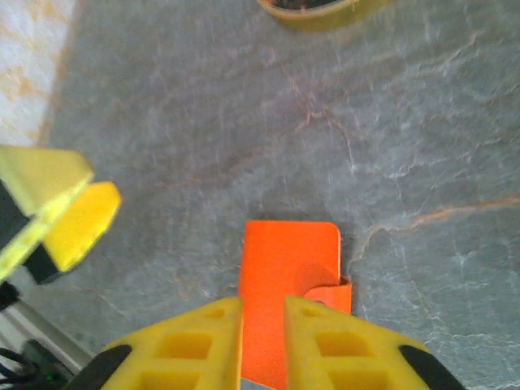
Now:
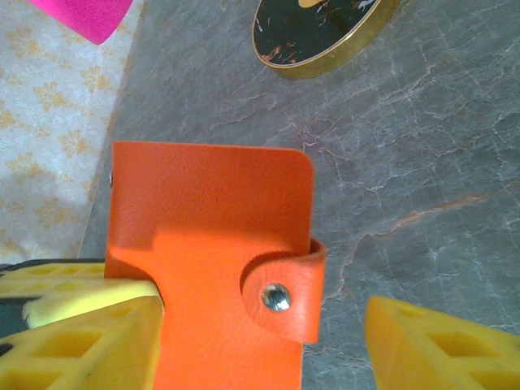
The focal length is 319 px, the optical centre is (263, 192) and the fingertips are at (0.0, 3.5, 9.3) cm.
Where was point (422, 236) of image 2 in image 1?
[449, 237]
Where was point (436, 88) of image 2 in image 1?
[481, 62]
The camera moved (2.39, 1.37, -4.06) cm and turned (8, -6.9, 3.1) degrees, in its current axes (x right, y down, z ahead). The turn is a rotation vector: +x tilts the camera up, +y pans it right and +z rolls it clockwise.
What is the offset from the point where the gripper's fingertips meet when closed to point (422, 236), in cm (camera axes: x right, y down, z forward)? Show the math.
In image 1: (449, 237)
Lens distortion: small
Corrected for the turn = (449, 237) rotated by (-8, 6.9, -3.1) degrees = (515, 277)
Disparity in x = 515 - 422 = 93 px
Pixels from centre = 515 - 263 = 252 px
Depth = (focal length * move right - pixels from centre * move ahead) / disparity = (319 * 2.39 - 252 * (-4.06)) / 93 = (762.41 - (-1023.12)) / 93 = 1785.53 / 93 = 19.2 cm
Right of the camera ≈ 9.8 cm
Down from the camera ≈ 2.7 cm
Offset = (right, down, depth) - fingertips = (9.8, 2.7, 19.2) - (0.0, 3.5, 9.3) = (9.8, -0.8, 9.9) cm
Between the fingers? no
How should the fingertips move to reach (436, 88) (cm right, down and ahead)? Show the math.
In image 1: (481, 62)
Lens distortion: small
Corrected for the turn = (481, 62) rotated by (-8, 6.9, -3.1) degrees = (523, 89)
Disparity in x = 523 - 436 = 87 px
Pixels from centre = 523 - 263 = 260 px
Depth = (focal length * move right - pixels from centre * move ahead) / disparity = (319 * 2.39 - 260 * (-4.06)) / 87 = (762.41 - (-1055.6)) / 87 = 1818.01 / 87 = 20.9 cm
Right of the camera ≈ 11.5 cm
Down from the camera ≈ -6.9 cm
Offset = (right, down, depth) - fingertips = (11.5, -6.9, 20.9) - (0.0, 3.5, 9.3) = (11.5, -10.4, 11.6) cm
Between the fingers? no
